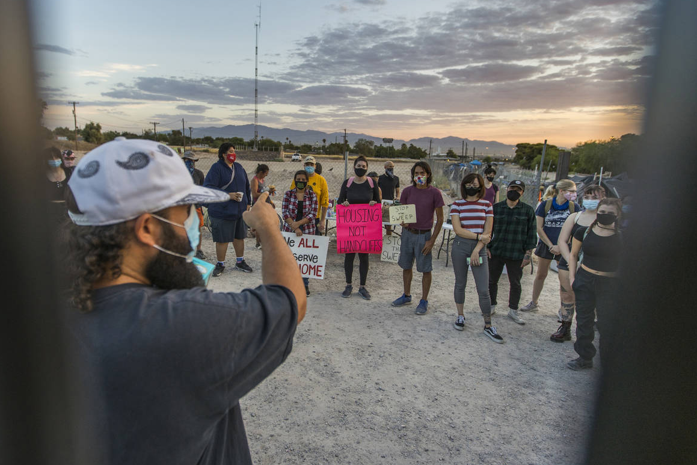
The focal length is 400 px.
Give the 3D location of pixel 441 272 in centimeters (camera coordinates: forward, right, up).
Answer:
(764, 178, -77)

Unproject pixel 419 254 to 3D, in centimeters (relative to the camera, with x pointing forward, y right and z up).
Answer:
(561, 100, -31)

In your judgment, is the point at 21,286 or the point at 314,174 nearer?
the point at 21,286

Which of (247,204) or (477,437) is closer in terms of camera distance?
(477,437)

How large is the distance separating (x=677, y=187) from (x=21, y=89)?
1211 mm

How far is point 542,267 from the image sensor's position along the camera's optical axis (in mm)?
5721

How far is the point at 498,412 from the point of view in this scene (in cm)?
352

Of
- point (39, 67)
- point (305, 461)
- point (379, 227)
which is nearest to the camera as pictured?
point (39, 67)

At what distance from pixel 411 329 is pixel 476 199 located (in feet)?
6.12

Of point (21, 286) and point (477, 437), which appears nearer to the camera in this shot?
point (21, 286)

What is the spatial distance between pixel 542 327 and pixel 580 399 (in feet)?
6.42

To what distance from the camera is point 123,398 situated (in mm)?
871

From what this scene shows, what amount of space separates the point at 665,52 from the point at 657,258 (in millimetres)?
325

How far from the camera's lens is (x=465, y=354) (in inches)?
179

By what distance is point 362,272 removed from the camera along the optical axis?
6.28 meters

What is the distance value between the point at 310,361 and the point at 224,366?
11.8 feet

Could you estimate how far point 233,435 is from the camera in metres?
1.20

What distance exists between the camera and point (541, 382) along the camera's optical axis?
4.05 m

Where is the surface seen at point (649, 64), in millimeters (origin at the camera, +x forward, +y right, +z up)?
(642, 487, 272)

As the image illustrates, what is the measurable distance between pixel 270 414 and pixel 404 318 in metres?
2.56

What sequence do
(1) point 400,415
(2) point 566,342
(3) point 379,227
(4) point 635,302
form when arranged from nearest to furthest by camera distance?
(4) point 635,302 → (1) point 400,415 → (2) point 566,342 → (3) point 379,227

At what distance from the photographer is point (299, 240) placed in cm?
620

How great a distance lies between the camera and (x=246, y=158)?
122 ft
